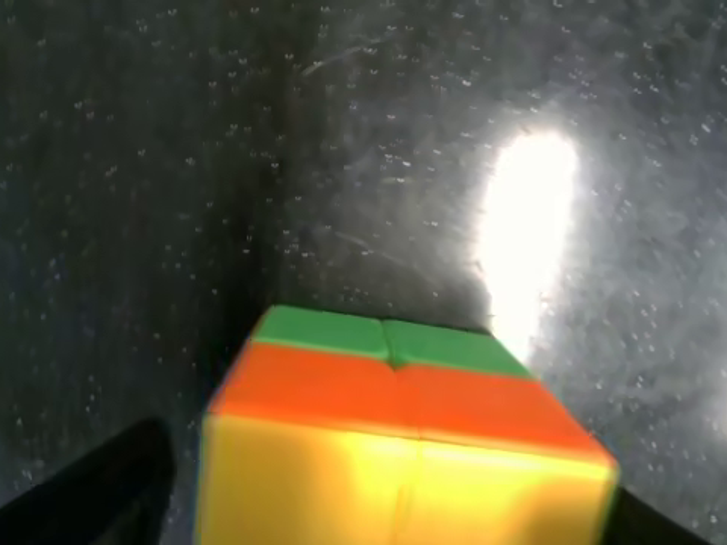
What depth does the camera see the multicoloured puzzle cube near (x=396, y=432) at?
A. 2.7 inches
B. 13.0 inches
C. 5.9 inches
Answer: A
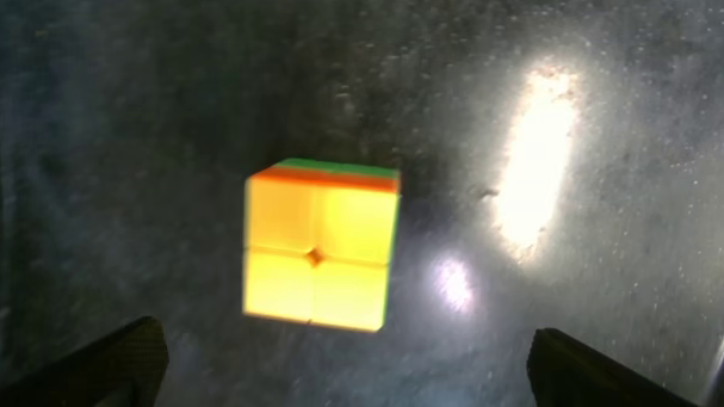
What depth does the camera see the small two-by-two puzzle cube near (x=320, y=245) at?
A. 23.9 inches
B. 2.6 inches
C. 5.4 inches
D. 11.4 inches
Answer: C
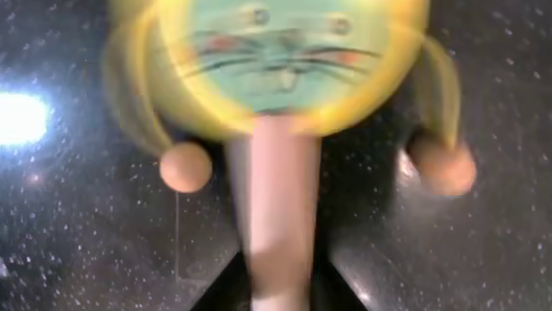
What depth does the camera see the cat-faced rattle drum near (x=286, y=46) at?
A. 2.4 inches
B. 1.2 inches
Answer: A
